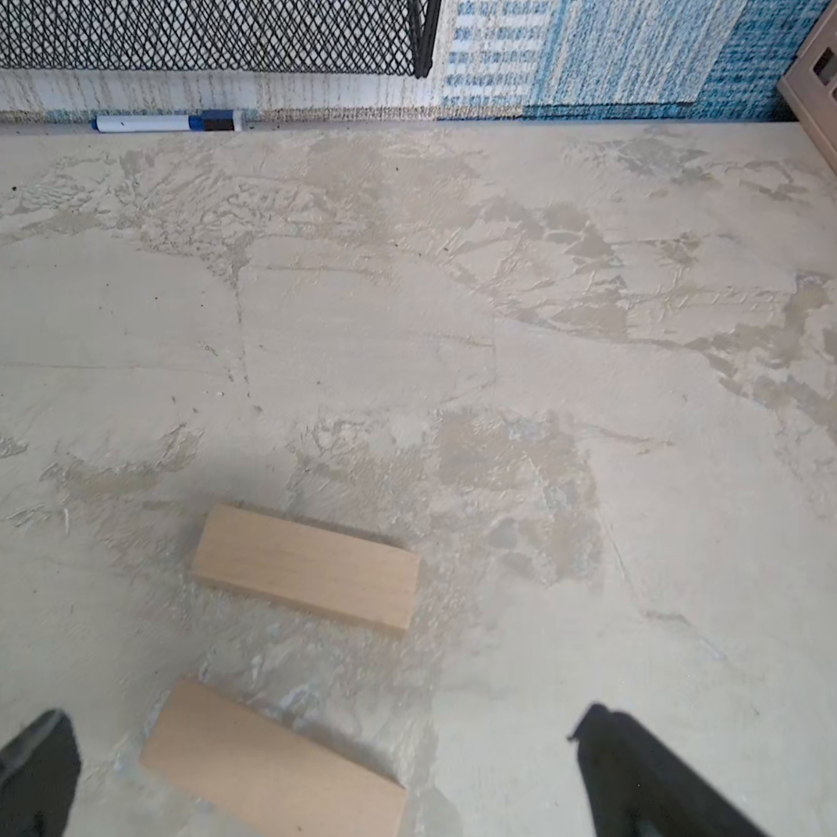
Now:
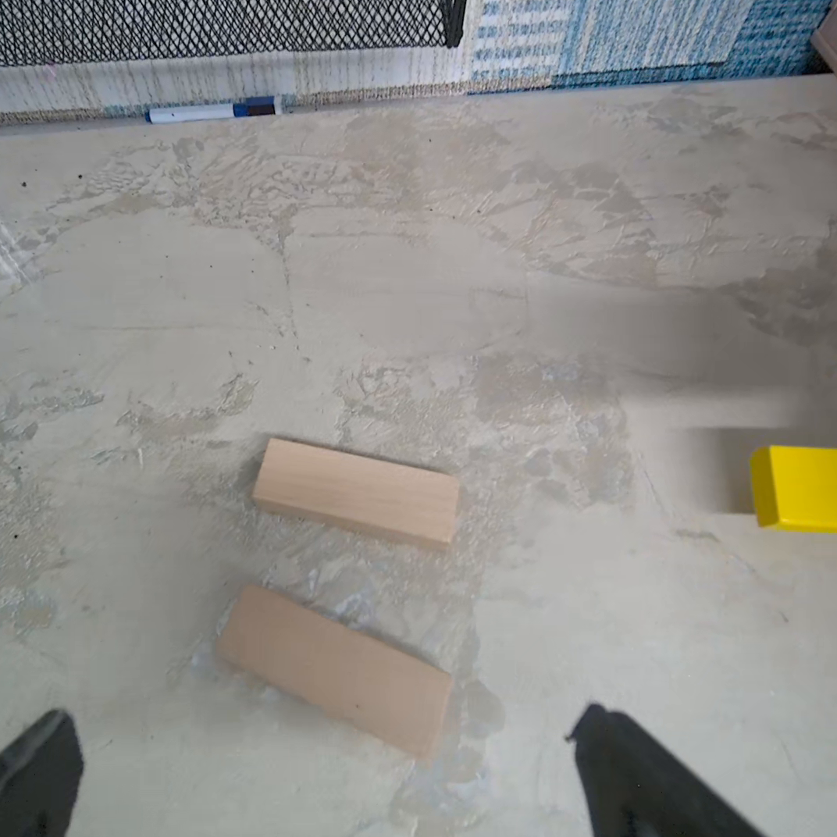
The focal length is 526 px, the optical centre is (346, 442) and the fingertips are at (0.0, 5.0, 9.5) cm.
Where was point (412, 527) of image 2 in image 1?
[366, 610]
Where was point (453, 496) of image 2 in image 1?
[412, 572]
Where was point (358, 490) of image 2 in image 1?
[309, 564]
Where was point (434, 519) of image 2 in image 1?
[391, 601]
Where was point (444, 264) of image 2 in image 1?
[409, 306]
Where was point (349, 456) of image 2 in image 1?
[301, 523]
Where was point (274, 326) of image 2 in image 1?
[223, 369]
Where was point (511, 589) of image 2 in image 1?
[472, 678]
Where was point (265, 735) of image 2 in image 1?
out of view
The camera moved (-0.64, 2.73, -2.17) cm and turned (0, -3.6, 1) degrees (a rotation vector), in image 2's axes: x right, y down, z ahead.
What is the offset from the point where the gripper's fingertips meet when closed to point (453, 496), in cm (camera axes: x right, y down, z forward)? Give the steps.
In image 1: (412, 572)
Lens distortion: small
Without the rotation = (412, 572) rotated by (0, 3.6, -1) degrees = (448, 572)
Disparity in y = 572 − 496 = 76 px
Pixels from centre = 572 − 442 = 130 px
Depth = (focal length × move down − pixels from centre × move ahead) / disparity = (526 × 2.73 − 130 × (-2.17)) / 76 = (1435.98 − (-282.1)) / 76 = 1718.08 / 76 = 22.6 cm
Right of the camera = (x − centre x) × depth / focal length = (453 − 346) × 22.6 / 526 = 4.6 cm
Down from the camera = (y − centre y) × depth / focal length = (496 − 442) × 22.6 / 526 = 2.3 cm
From the fingertips = (right, down, depth) − fingertips = (4.6, 2.3, 22.6) − (0.0, 5.0, 9.5) = (4.6, -2.7, 13.1) cm
Would closing now pinch that exact spot? no
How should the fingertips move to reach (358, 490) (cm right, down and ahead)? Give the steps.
In image 1: (309, 564)
Lens distortion: small
Without the rotation = (309, 564) rotated by (0, 3.6, -1) degrees = (344, 564)
Disparity in y = 564 − 490 = 74 px
Pixels from centre = 564 − 442 = 122 px
Depth = (focal length × move down − pixels from centre × move ahead) / disparity = (526 × 2.73 − 122 × (-2.17)) / 74 = (1435.98 − (-264.74)) / 74 = 1700.72 / 74 = 23.0 cm
Right of the camera = (x − centre x) × depth / focal length = (358 − 346) × 23.0 / 526 = 0.5 cm
Down from the camera = (y − centre y) × depth / focal length = (490 − 442) × 23.0 / 526 = 2.1 cm
From the fingertips = (right, down, depth) − fingertips = (0.5, 2.1, 23.0) − (0.0, 5.0, 9.5) = (0.5, -2.9, 13.5) cm
Would closing now pinch that exact spot? no
